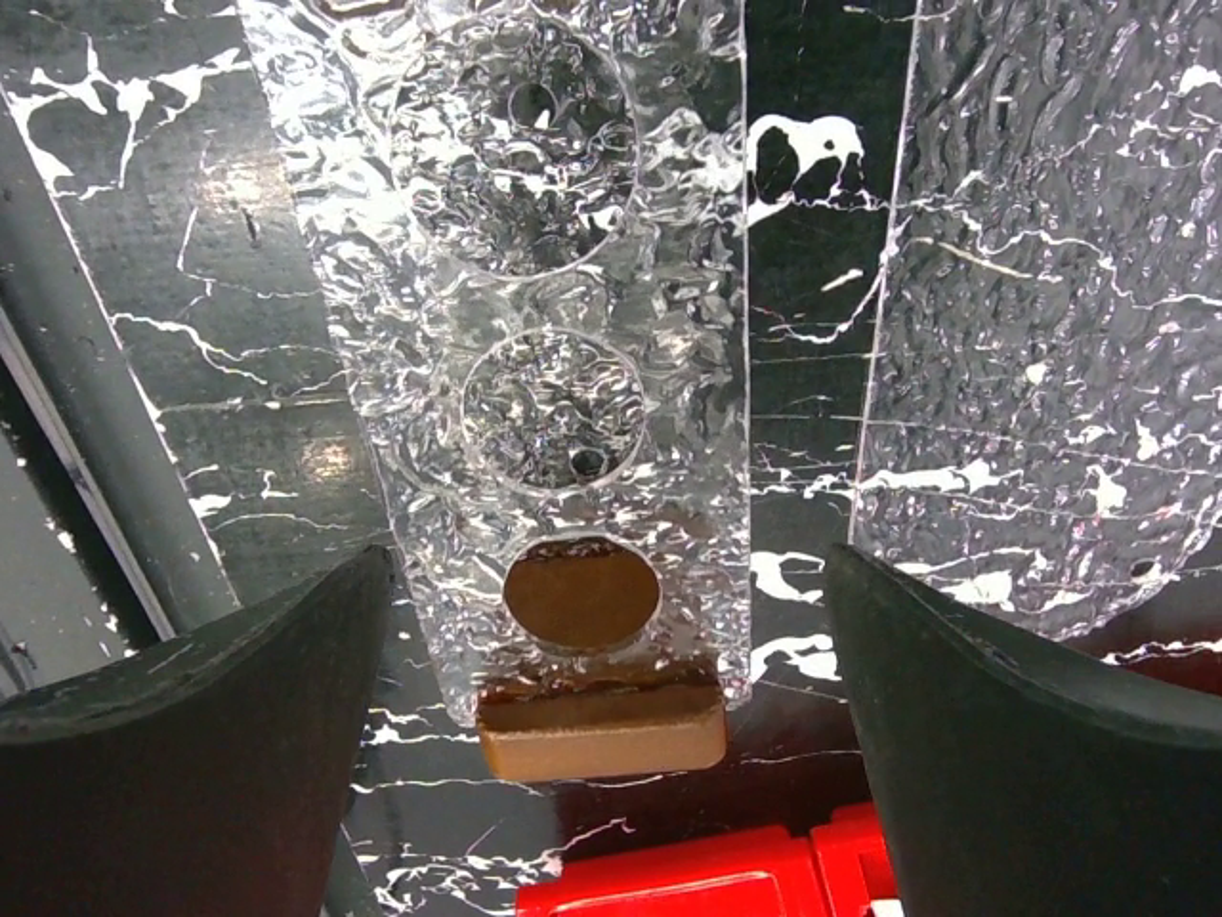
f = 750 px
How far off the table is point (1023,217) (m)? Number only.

0.000

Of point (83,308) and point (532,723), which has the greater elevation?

point (532,723)

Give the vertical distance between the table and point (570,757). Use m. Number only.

0.080

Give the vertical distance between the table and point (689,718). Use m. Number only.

0.078

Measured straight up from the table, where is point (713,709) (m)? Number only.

0.076

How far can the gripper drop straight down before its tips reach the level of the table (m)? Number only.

0.078

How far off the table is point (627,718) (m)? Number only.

0.077

